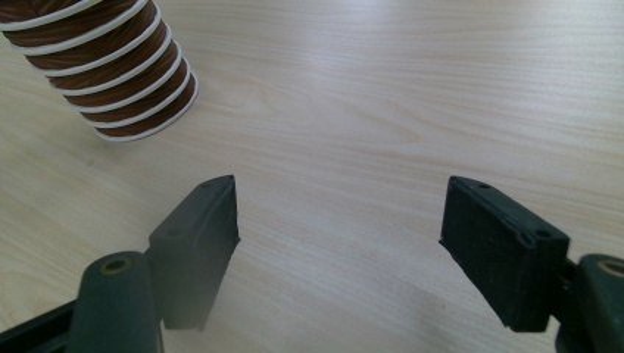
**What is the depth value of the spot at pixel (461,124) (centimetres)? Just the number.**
18.9

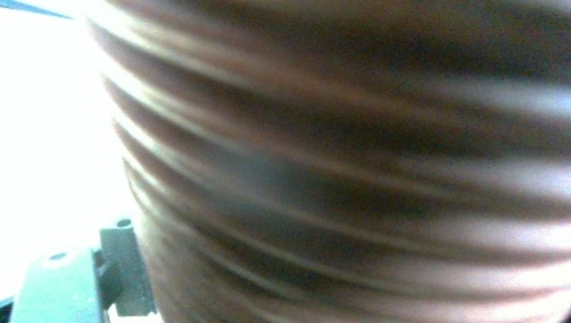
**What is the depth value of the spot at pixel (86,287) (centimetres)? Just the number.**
6.0

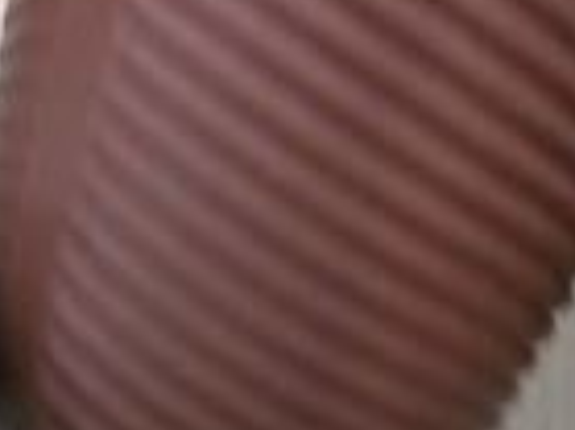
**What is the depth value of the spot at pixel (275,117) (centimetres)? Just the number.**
8.4

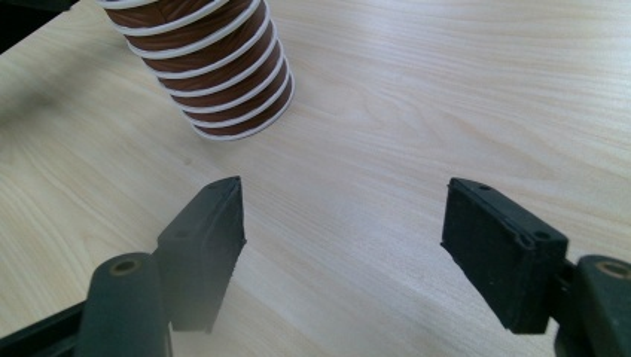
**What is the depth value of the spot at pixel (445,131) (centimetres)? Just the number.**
19.7

